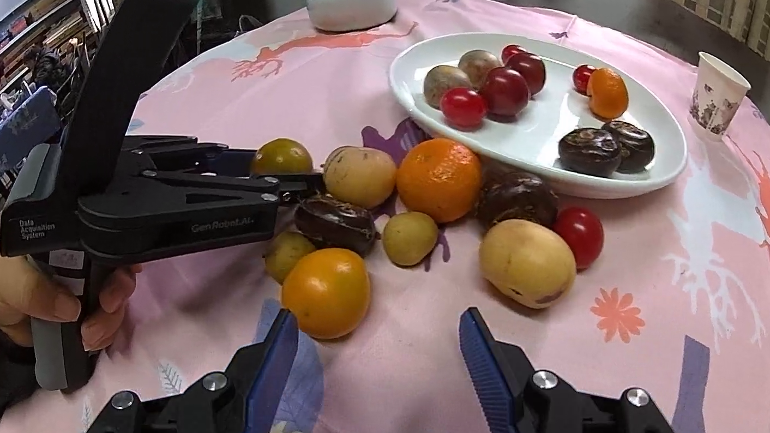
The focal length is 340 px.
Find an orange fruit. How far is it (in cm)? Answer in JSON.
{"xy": [326, 292], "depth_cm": 13.3}
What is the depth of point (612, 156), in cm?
16.8
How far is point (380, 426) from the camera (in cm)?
12.2
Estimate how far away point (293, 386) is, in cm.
13.5
